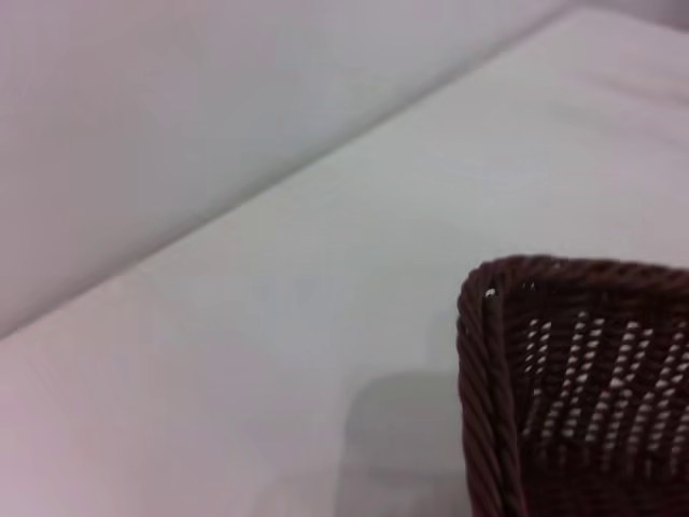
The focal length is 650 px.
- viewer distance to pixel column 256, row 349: 14.8 in.
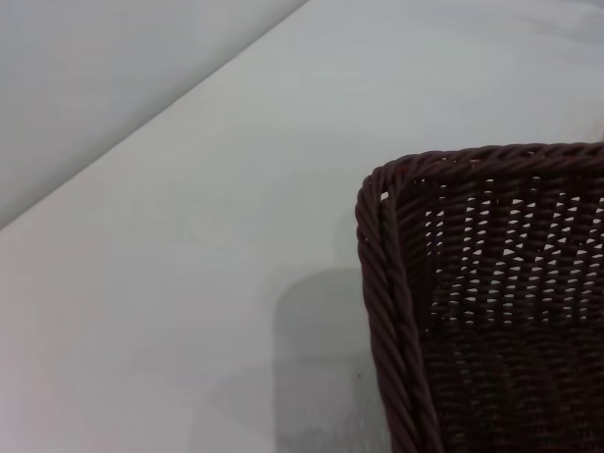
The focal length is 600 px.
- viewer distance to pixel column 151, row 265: 14.5 in.
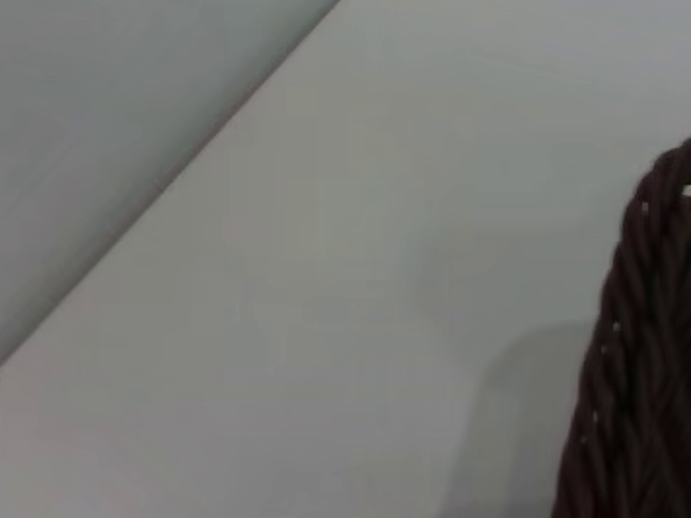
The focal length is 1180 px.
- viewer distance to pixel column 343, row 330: 15.9 in.
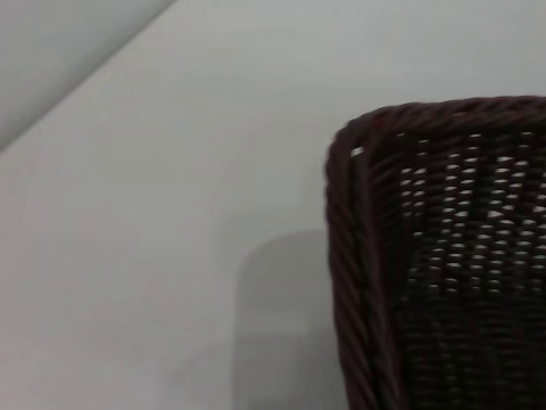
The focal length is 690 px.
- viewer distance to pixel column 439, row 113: 12.2 in.
